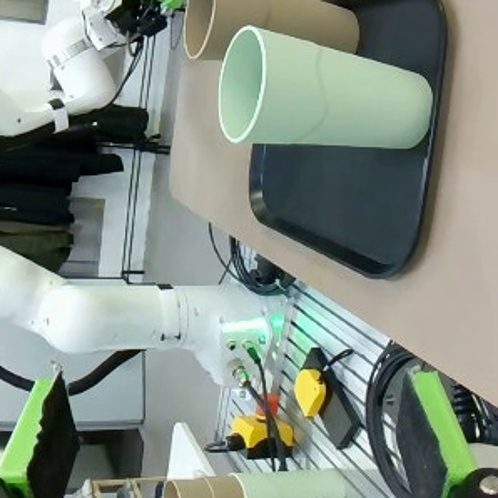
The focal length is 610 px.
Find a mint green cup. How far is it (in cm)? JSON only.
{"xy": [289, 91], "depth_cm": 41.0}
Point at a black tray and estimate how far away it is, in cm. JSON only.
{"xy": [345, 201], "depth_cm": 59.4}
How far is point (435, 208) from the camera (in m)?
0.469
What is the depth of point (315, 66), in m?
0.419
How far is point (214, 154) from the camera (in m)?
0.938
